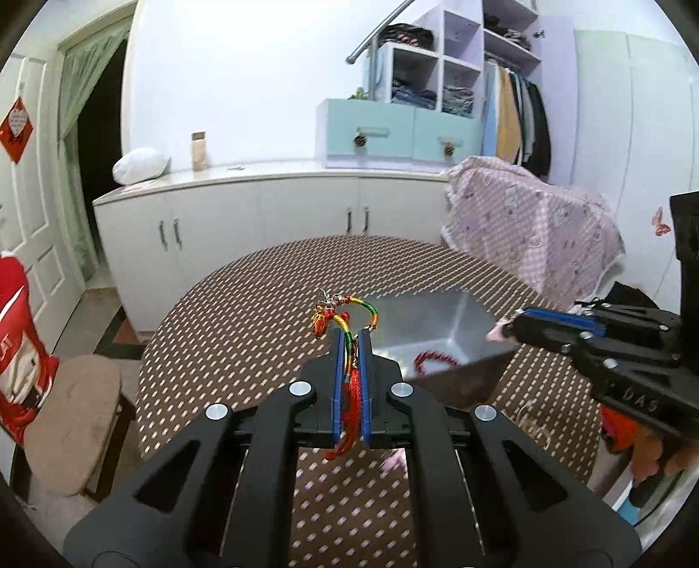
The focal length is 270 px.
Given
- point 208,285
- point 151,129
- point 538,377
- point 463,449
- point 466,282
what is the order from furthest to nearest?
point 151,129 > point 466,282 > point 208,285 > point 538,377 > point 463,449

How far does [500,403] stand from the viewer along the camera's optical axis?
20.4 cm

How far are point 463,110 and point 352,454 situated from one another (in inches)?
54.24

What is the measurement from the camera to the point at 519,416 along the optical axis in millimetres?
188

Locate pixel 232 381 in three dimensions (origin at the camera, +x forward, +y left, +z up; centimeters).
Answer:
(21.8, 11.0, -10.3)

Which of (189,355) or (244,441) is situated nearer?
(244,441)

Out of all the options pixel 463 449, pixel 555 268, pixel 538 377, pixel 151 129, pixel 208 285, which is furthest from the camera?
pixel 151 129

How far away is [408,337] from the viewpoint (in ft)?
0.88

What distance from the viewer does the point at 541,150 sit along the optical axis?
1.06 meters

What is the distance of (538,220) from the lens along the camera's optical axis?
2.296ft

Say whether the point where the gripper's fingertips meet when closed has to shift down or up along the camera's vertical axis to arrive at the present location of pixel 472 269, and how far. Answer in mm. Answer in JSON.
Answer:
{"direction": "up", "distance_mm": 36}

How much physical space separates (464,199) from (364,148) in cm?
46.7

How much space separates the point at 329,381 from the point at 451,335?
231 millimetres

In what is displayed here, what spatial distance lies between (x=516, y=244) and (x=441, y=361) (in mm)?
759

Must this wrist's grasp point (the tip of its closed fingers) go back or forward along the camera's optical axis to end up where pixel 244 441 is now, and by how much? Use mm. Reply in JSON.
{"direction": "back", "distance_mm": 68}

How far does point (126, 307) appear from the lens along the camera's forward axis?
96.0 cm

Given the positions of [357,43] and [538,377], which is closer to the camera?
[538,377]

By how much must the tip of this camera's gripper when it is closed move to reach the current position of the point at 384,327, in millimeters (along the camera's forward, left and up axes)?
(124, -31, -19)

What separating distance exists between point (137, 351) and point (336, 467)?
141.5 cm

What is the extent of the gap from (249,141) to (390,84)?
2.410 feet

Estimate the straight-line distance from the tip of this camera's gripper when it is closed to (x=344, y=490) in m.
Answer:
0.12

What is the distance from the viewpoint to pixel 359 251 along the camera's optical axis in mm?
481

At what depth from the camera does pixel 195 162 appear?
105.7cm

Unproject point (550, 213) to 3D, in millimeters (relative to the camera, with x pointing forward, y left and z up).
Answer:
(684, -637, 184)

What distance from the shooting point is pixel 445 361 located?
0.25 metres

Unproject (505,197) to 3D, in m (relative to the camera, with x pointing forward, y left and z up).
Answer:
(0.839, -0.555, 0.264)

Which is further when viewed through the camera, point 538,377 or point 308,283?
point 308,283
